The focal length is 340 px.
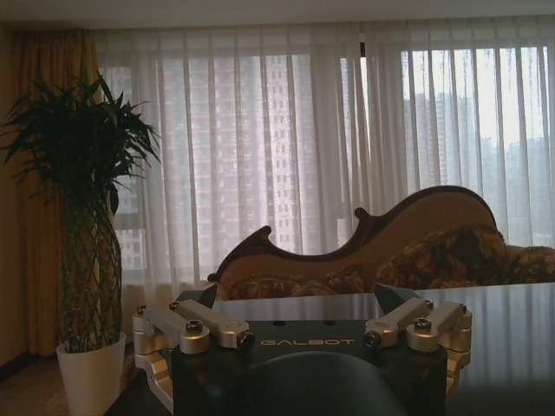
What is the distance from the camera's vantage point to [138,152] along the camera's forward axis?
2163mm

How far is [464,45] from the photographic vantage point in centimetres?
259.7

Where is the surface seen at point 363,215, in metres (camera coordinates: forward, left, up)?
(1.983, -0.494, -0.017)

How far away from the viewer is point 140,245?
252.7 cm

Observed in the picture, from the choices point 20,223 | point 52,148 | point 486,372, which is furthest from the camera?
point 20,223

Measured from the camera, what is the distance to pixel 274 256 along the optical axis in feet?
6.36

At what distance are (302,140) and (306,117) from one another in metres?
0.18

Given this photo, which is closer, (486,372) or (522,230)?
(486,372)

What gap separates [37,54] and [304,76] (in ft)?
6.09

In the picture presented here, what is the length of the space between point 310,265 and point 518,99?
2.16 metres

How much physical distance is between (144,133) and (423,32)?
2.19m

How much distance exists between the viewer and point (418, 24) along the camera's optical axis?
8.493 ft

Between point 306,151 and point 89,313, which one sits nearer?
point 89,313

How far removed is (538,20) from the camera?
2.60 metres

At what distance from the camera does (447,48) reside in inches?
102.27

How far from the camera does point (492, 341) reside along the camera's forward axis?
448mm

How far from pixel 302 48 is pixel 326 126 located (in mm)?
602

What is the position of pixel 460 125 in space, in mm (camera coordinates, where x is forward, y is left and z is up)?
(2602, -1400, 670)

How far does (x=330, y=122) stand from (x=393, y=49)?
2.462 ft

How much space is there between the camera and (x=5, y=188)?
2.23 m

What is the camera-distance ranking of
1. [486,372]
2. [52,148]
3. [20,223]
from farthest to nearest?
[20,223]
[52,148]
[486,372]

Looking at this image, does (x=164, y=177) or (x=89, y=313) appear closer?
(x=89, y=313)

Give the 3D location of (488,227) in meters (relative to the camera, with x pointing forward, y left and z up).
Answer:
(1.734, -1.076, -0.077)
